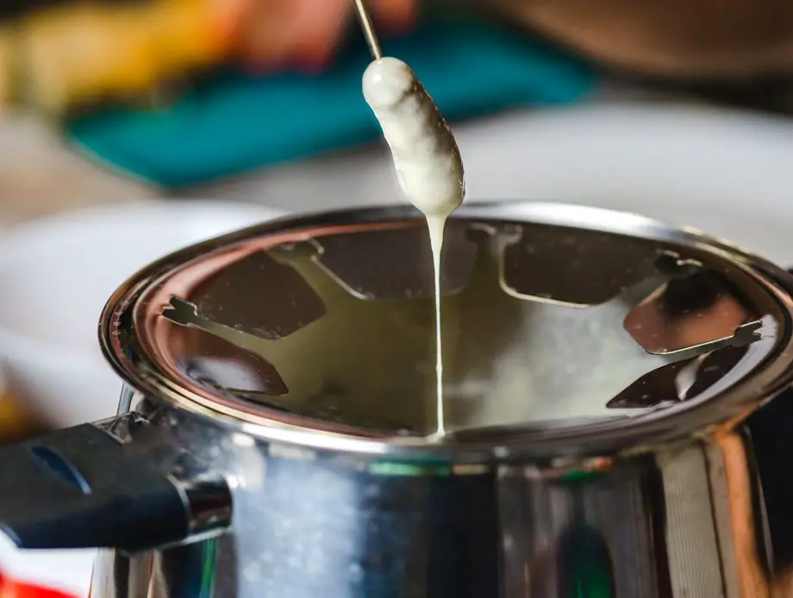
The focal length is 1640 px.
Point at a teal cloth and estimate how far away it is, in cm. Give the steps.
Pixel: (326, 103)
Opposite edges: (80, 146), (584, 65)
Size in the image = sqrt((584 - 80)^2 + (146 - 65)^2) = 510 px
True size ≈ 22.0 cm
Distance from the camera = focal length * true size / size in the image = 1640 * 22.0 / 510 = 70.7 cm
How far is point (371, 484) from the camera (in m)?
0.38
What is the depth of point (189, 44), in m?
0.71
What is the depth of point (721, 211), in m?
0.61
